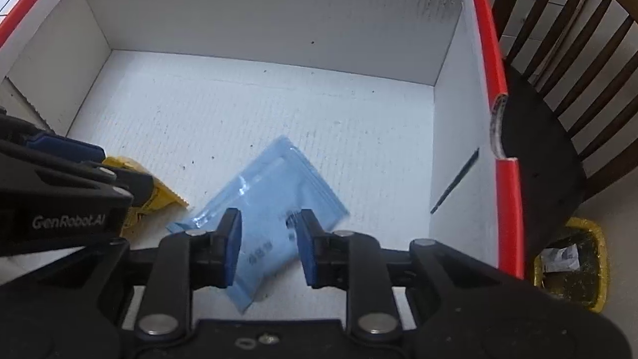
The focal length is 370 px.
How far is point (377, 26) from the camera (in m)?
0.225
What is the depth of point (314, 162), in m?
0.235
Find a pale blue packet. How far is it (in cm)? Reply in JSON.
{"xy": [272, 188], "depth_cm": 20.8}
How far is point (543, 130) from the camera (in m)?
0.569
